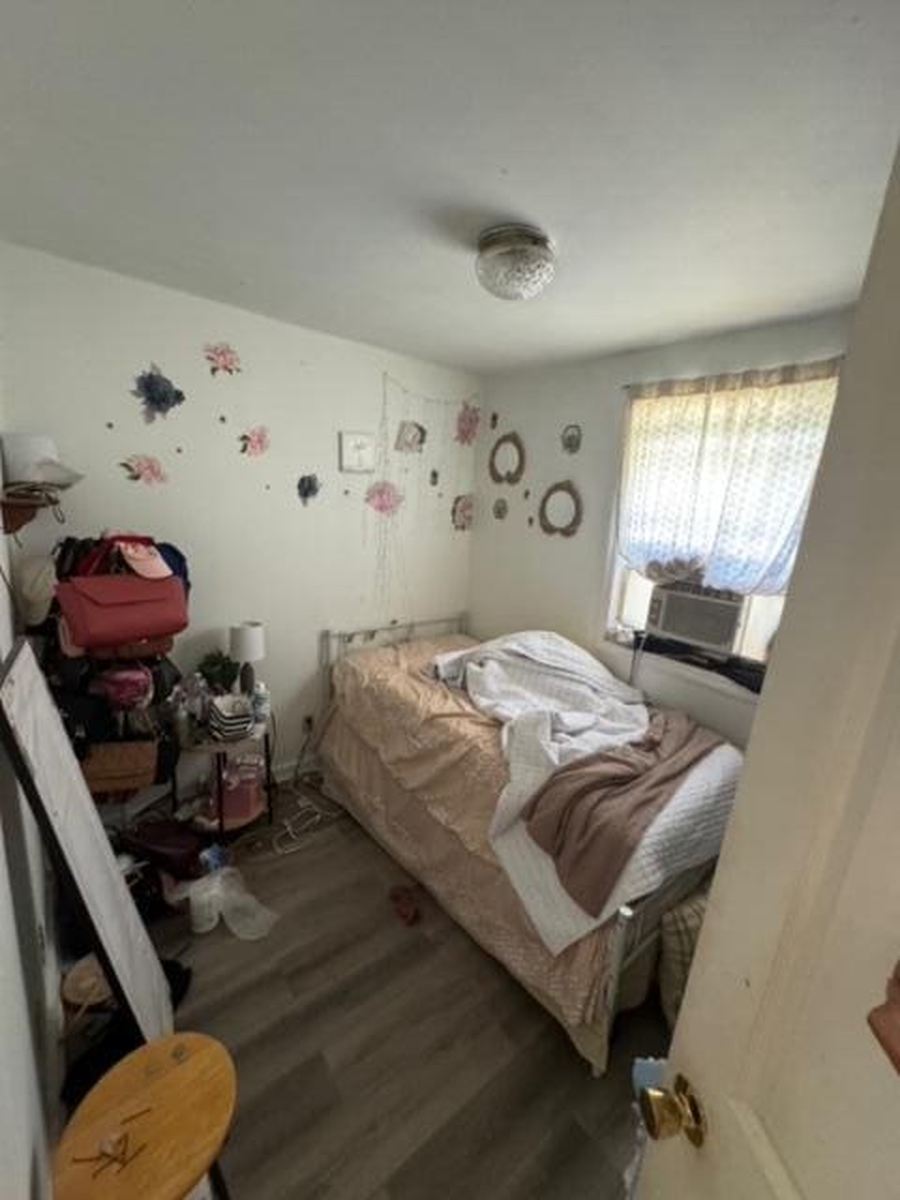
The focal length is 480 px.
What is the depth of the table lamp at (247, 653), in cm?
228.9
